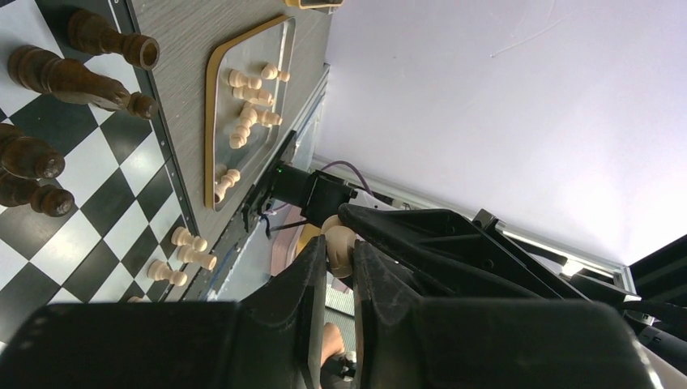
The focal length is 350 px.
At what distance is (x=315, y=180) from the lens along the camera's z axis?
58.0cm

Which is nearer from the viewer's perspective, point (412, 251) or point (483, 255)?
point (412, 251)

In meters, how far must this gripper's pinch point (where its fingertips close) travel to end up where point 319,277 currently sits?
0.053

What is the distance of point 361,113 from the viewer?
83.2 cm

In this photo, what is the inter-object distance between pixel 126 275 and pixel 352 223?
7.32 inches

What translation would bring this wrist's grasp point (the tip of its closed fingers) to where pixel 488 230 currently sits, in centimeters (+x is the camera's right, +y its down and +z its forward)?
(8.5, 0.2, 4.8)

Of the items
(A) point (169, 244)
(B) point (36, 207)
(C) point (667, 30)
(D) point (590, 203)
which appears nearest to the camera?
(B) point (36, 207)

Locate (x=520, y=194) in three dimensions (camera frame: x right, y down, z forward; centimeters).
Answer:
(44.5, -0.3, 87.7)

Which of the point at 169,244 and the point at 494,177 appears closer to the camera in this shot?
the point at 169,244

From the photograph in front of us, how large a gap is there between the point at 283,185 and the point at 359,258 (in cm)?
49.1

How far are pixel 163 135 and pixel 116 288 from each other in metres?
0.110

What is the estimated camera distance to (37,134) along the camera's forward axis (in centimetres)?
14.4

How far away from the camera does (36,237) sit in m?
0.161

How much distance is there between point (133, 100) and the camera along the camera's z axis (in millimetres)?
162

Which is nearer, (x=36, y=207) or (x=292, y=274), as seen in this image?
(x=292, y=274)

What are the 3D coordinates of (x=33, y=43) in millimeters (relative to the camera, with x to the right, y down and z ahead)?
(-115, -57, 129)

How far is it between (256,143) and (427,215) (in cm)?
32.8

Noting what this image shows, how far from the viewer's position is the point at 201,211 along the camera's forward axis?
1.236ft

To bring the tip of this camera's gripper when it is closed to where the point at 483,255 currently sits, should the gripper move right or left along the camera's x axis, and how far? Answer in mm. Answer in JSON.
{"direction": "right", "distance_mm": 76}

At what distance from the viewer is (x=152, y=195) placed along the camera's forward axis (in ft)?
0.802

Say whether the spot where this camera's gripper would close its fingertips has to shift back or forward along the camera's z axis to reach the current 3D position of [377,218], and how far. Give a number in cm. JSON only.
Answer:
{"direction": "forward", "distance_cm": 2.5}

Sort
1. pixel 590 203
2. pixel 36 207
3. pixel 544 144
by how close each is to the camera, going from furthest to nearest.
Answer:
pixel 590 203 > pixel 544 144 > pixel 36 207

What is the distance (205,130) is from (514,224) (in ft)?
2.893

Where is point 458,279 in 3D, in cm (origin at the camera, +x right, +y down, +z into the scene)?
(5.0, 3.7, 15.2)

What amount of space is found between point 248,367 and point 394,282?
57mm

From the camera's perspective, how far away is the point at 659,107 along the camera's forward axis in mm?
636

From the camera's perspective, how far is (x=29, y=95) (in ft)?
0.443
